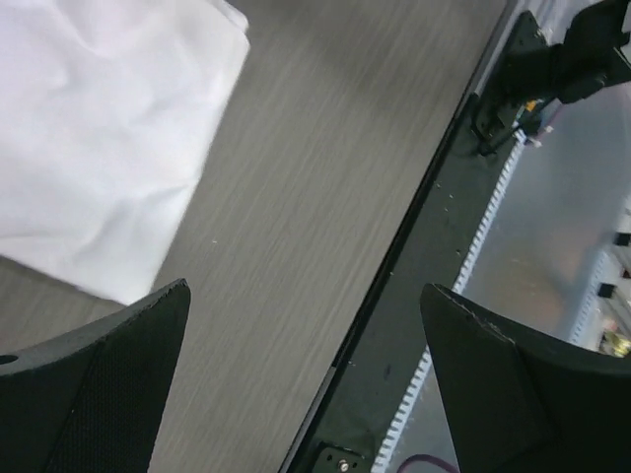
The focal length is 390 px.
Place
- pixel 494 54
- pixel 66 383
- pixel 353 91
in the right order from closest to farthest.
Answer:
pixel 66 383 < pixel 353 91 < pixel 494 54

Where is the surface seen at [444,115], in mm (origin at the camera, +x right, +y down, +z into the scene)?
(154, -148, 463)

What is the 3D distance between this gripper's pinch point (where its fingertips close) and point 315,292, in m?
0.235

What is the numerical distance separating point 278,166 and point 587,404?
30.9 centimetres

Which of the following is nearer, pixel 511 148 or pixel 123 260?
pixel 123 260

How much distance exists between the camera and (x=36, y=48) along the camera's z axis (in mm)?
218

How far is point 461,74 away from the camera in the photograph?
1.558ft

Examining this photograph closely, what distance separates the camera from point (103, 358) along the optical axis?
0.284ft

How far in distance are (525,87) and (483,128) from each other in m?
0.070

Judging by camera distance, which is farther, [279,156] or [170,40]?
[279,156]

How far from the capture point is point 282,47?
13.33 inches

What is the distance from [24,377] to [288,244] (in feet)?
0.981

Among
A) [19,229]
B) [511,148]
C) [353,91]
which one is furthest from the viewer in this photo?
[511,148]

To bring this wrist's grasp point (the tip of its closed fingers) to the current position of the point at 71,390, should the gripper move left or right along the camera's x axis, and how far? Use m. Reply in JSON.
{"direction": "left", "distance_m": 0.045}

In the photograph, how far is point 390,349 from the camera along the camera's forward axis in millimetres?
446

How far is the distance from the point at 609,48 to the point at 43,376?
0.515 metres

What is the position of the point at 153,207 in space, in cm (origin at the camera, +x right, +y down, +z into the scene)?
(-11.4, -2.2, 26.9)

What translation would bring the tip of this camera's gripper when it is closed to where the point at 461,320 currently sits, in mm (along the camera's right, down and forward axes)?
(45, 5, -38)

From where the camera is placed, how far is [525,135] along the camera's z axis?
22.03 inches

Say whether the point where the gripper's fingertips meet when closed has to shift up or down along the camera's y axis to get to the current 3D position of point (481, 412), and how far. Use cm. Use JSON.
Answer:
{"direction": "down", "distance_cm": 2.7}

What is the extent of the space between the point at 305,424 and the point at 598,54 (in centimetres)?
48.3

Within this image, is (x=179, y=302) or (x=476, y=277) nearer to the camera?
(x=179, y=302)

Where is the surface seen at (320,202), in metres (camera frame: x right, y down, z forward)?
(0.004, -0.035, 0.376)

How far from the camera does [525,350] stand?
8.0 cm

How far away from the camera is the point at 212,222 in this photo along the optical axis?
318 mm

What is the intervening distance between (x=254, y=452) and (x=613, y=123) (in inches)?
32.79

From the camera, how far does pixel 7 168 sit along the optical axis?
0.716ft
